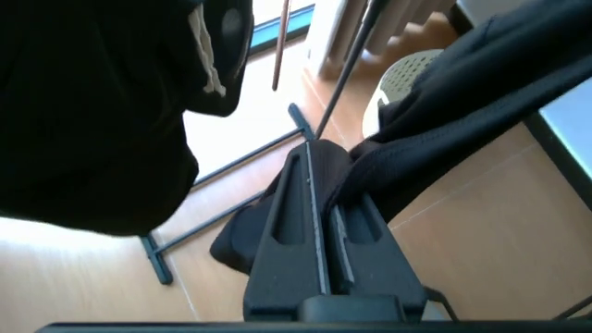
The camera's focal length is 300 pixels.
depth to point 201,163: 4.0 feet
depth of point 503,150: 4.3 feet
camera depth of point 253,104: 4.3 feet
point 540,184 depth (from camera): 4.2 feet
